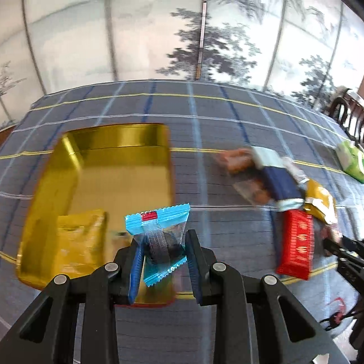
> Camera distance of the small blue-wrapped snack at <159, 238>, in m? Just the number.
0.100
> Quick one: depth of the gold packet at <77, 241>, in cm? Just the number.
15.7
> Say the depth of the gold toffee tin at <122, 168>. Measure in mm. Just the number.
248
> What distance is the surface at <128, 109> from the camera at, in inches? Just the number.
14.0
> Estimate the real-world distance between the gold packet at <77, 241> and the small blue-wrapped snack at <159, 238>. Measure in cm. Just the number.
12.0
